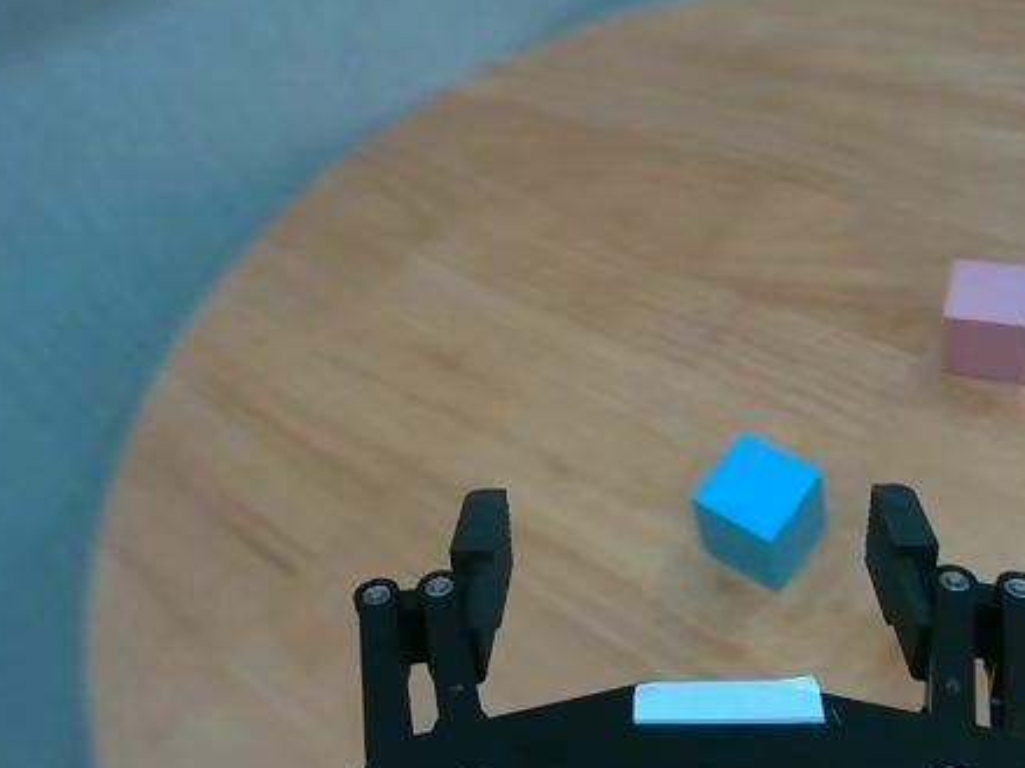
The blue block located at <759, 505> is roughly 4.0 cm across.
From the viewpoint of this photo, the pink block located at <993, 306> is 31.6 cm away.
